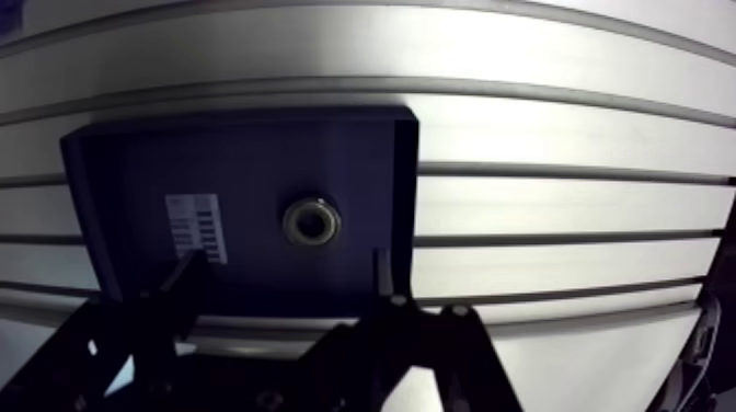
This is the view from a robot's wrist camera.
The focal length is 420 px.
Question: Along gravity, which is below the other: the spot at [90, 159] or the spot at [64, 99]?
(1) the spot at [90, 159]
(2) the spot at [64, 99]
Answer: 2

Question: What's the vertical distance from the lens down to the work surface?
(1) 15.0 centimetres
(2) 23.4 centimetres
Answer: 2

